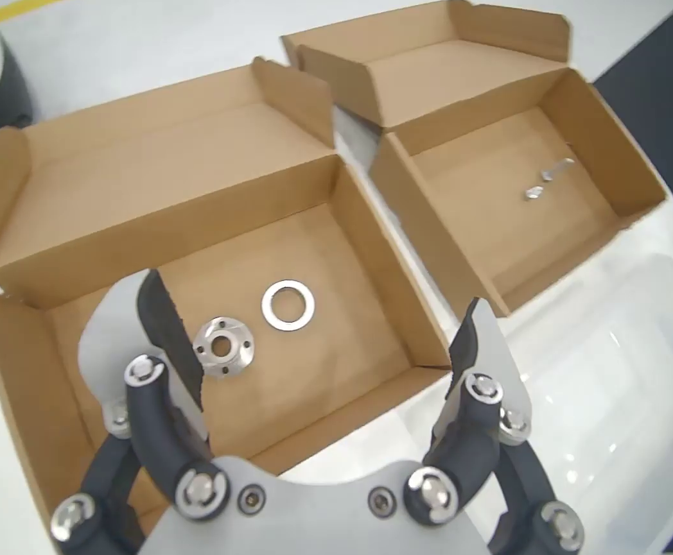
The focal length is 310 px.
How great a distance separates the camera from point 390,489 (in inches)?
2.38

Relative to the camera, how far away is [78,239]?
8.79 inches

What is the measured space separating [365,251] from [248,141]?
0.168 meters

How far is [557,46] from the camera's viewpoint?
406mm

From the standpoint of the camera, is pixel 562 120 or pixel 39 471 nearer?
pixel 39 471

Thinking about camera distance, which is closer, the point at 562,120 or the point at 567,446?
the point at 567,446

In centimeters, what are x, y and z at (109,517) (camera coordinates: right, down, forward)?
(-5.5, 5.9, 6.6)

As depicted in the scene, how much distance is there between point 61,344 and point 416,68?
52.4 centimetres

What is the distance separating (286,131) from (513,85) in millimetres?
283

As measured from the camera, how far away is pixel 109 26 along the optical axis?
1133mm

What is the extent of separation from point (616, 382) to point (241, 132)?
535 mm

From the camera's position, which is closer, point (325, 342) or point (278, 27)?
point (325, 342)

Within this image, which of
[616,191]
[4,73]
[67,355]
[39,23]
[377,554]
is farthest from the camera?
[39,23]

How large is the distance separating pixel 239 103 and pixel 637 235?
59.9 centimetres

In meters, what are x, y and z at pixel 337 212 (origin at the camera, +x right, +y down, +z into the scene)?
(0.001, -0.072, 0.344)

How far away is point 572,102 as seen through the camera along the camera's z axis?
423 millimetres

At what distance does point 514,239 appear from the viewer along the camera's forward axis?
1.273ft

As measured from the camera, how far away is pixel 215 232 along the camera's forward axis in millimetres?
296

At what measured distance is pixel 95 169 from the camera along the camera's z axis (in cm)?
31.4

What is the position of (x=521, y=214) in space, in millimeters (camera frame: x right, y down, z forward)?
(234, -80, 400)

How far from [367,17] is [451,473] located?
0.589 metres

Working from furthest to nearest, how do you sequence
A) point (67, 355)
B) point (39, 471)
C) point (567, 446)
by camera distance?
point (567, 446)
point (67, 355)
point (39, 471)

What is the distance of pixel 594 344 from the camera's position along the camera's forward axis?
0.378 metres
